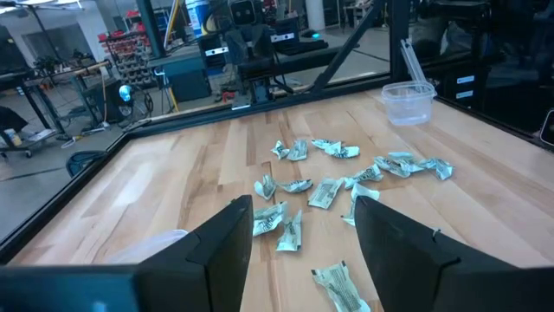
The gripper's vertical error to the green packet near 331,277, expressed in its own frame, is 5 in down.
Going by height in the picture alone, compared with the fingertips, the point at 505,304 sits lower.
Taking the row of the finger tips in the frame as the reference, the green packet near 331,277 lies below it.
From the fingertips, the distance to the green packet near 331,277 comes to 7 in.
